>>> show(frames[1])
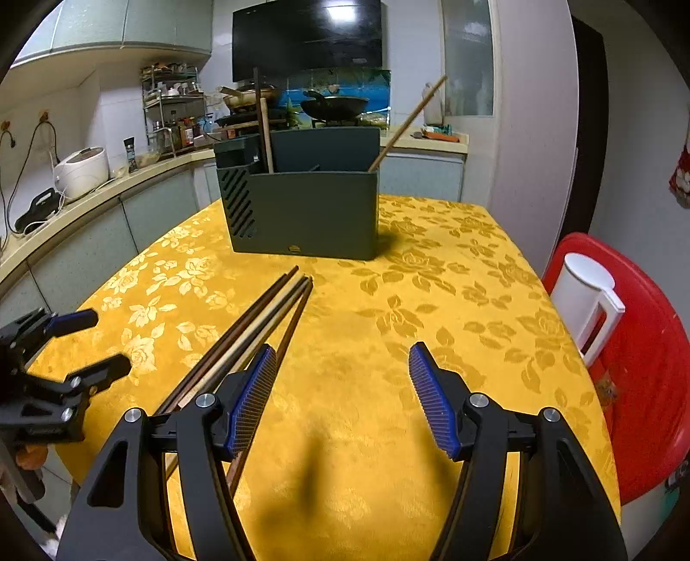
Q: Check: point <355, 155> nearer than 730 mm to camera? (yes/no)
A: yes
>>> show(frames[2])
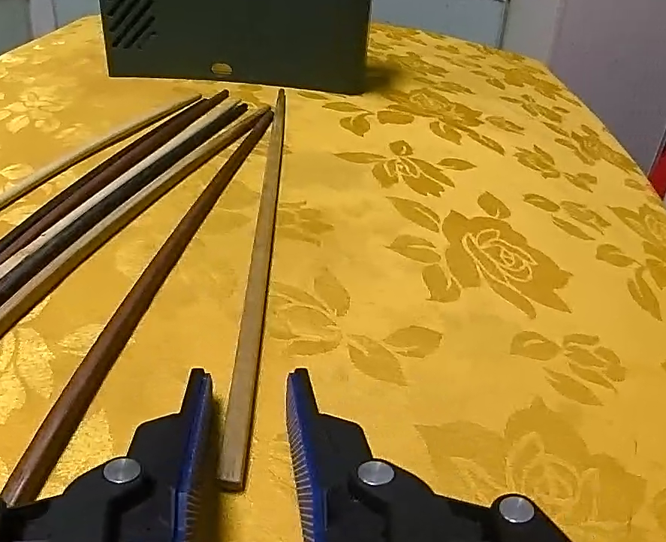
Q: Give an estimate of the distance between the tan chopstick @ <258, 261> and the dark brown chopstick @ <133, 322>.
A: about 53 mm
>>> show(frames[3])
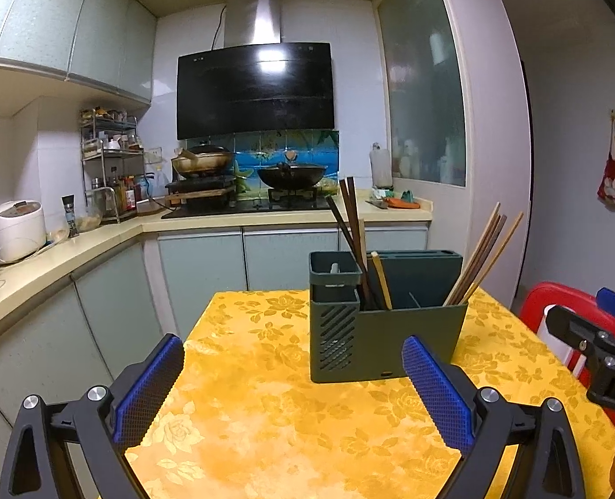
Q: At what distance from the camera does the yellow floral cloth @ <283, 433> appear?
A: about 256 mm
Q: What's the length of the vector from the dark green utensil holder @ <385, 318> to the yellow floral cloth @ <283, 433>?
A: about 179 mm
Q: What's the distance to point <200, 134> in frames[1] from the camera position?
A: about 1224 mm
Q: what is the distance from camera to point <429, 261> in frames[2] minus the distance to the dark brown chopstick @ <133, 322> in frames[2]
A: about 45 mm
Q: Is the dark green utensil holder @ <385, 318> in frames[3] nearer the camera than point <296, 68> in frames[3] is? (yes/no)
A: yes
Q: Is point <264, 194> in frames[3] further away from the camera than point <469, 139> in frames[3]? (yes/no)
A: yes
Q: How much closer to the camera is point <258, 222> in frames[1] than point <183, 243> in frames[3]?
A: 670 mm
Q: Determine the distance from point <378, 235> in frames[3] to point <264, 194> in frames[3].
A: about 715 mm
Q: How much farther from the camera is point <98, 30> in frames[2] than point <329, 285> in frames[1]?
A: 169 mm
